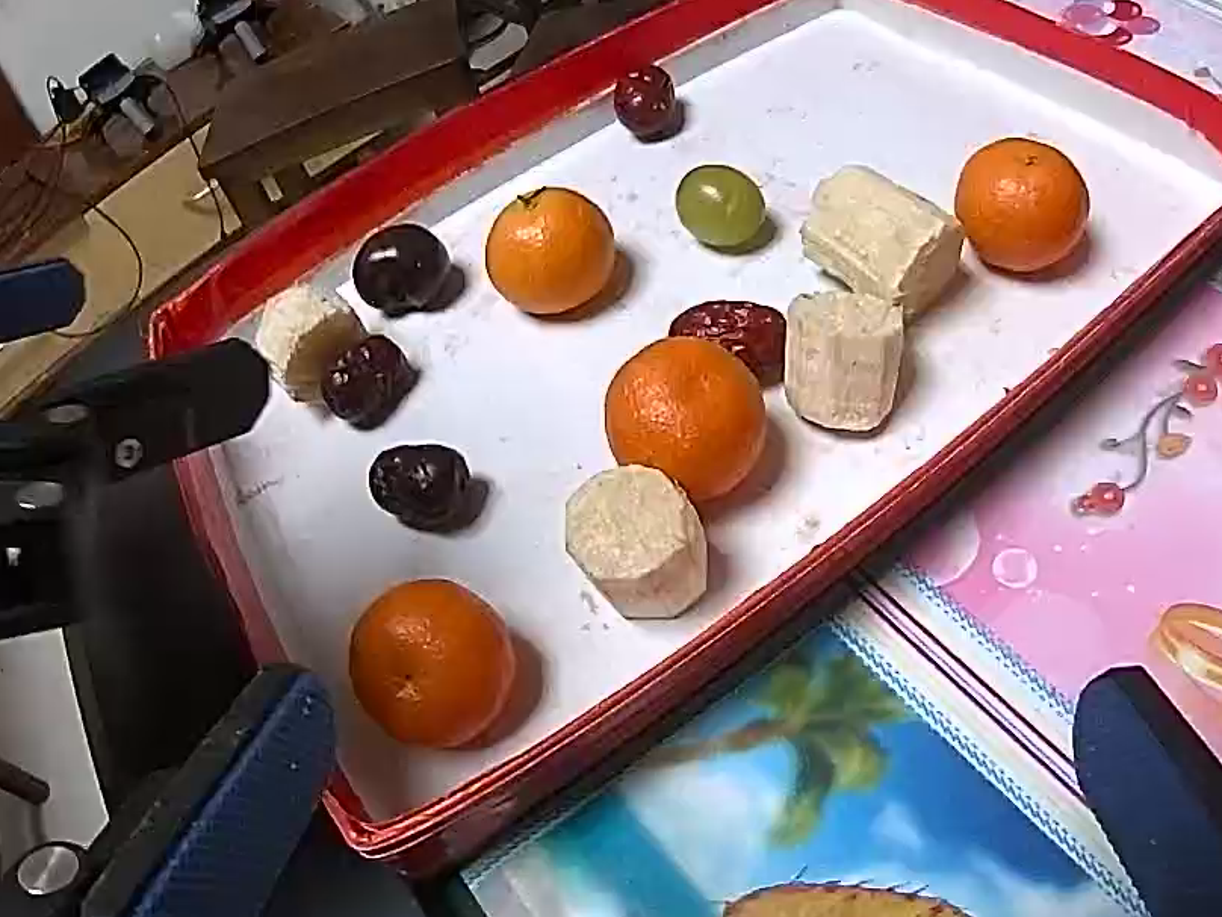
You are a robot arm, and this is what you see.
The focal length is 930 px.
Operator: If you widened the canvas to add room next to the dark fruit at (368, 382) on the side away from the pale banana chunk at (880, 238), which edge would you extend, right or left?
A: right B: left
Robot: B
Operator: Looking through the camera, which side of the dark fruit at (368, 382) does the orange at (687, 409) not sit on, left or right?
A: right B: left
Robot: B
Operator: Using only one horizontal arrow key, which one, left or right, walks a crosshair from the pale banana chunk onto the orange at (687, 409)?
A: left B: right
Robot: A
